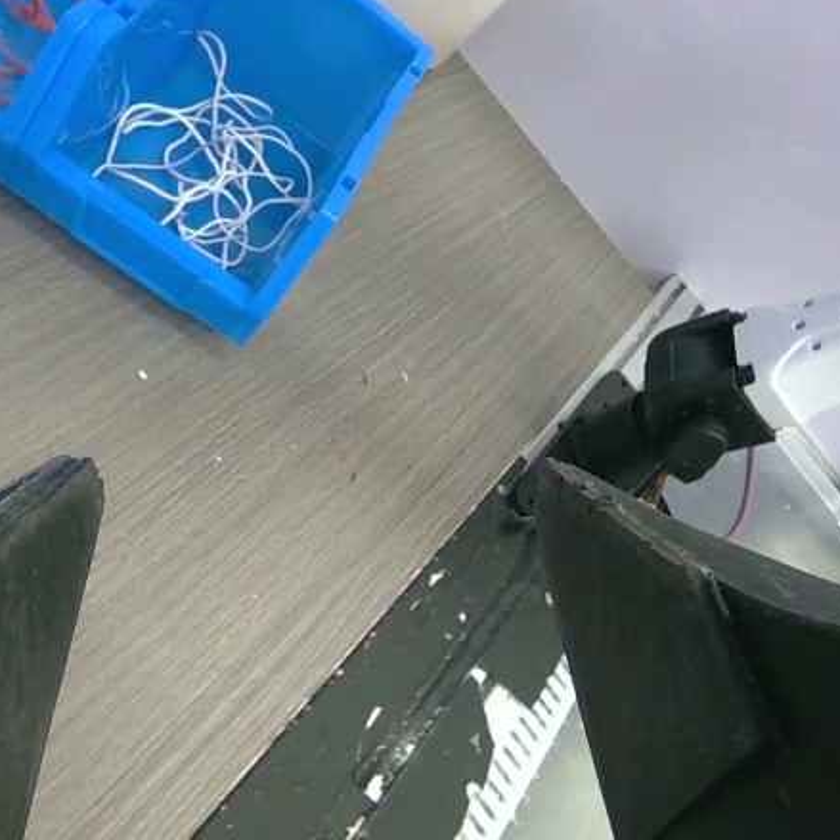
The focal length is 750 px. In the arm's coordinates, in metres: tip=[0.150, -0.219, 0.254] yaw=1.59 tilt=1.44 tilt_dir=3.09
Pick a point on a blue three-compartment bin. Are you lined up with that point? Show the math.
Blue three-compartment bin: pixel (316, 50)
Spot straight below the gripper: (49, 671)
Gap right in the image: about 0.090 m
Gap up in the image: about 0.405 m
Image right, in the arm's axes = (cos(yaw), sin(yaw)) = (cos(1.59), sin(1.59)) = (-0.019, 1.000)
Image up, in the arm's axes = (-sin(yaw), cos(yaw)) = (-1.000, -0.019)
Move = gap right * image right + gap up * image up = 0.090 * (-0.019, 1.000) + 0.405 * (-1.000, -0.019) = (-0.407, 0.082) m
Target = tip + move = (0.150, -0.219) + (-0.407, 0.082) = (-0.257, -0.137) m
Length of the move = sqrt((-0.407)^2 + 0.082^2) = 0.415 m
Lined up (within 0.02 m)? 0.415 >= 0.02, so no
